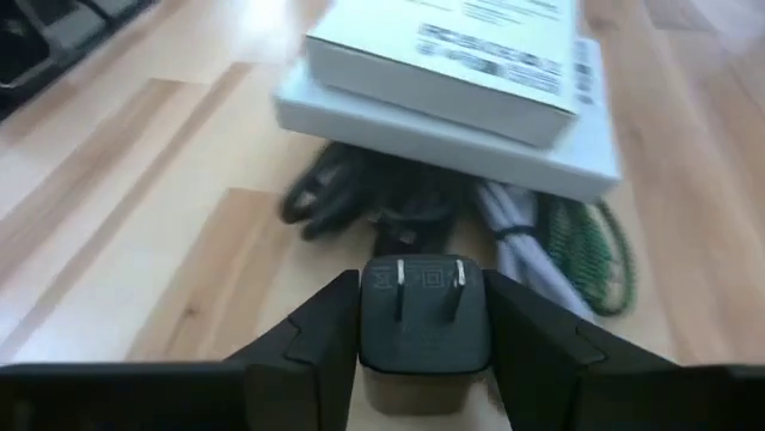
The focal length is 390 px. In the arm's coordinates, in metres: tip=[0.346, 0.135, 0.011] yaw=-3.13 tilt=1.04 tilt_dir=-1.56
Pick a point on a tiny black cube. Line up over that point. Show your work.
Tiny black cube: pixel (411, 323)
Where the gripper would land: (422, 283)
Gap right in the picture ≈ -0.005 m
Gap up in the picture ≈ -0.017 m
Picture right, in the arm's axes = (cos(yaw), sin(yaw)) = (cos(-3.13), sin(-3.13)) = (-1.000, -0.012)
Picture up, in the arm's axes = (-sin(yaw), cos(yaw)) = (0.012, -1.000)
Move = gap right · picture right + gap up · picture up = -0.005 · (-1.000, -0.012) + (-0.017) · (0.012, -1.000) = (0.005, 0.017) m
New position = tip + move = (0.346, 0.135) + (0.005, 0.017) = (0.351, 0.152) m
Distance to move = √(0.005² + 0.017²) = 0.018 m
Lined up before moving (within 0.02 m)? 0.018 < 0.02, so yes
